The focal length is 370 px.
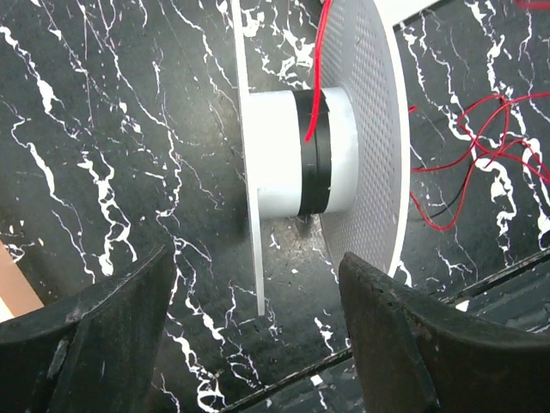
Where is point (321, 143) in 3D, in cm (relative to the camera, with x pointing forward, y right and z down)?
(20.4, 2.5, -3.4)

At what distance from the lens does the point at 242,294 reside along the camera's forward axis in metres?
0.36

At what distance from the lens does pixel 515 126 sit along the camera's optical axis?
14.20 inches

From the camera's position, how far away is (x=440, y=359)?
0.07 m

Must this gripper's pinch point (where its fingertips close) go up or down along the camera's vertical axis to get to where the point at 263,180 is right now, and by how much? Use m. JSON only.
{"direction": "up", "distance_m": 0.034}

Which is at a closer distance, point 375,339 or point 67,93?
point 375,339

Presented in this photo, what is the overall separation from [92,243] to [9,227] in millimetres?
78

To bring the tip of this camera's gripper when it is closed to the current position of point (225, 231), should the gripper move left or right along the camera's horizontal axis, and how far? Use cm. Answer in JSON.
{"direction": "left", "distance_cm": 3.8}

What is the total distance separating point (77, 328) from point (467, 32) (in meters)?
0.39

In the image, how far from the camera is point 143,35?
0.32 metres

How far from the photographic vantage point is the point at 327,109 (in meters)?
0.20

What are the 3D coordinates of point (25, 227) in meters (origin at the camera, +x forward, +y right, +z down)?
(0.332, -0.232, 0.020)

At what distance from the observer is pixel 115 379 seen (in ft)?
0.29

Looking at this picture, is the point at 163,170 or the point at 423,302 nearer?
the point at 423,302

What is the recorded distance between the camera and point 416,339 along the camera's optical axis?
77 mm

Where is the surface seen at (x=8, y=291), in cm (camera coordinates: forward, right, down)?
(31.0, -23.2, 7.4)

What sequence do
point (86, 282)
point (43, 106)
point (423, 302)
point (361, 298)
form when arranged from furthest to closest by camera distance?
point (86, 282) → point (43, 106) → point (361, 298) → point (423, 302)

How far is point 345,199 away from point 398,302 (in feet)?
0.42

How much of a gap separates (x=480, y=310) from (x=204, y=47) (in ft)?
1.22

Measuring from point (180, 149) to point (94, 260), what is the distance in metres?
0.13

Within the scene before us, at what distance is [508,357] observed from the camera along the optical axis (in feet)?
0.16

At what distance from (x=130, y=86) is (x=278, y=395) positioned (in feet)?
1.09

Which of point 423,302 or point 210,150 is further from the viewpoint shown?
point 210,150

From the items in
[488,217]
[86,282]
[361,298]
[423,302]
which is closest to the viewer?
[423,302]

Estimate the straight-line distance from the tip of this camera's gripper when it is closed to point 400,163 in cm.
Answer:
7.2

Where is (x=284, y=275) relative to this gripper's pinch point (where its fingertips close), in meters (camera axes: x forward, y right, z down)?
(0.210, 0.018, 0.048)

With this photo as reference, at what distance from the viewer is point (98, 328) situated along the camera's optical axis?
3.14 inches
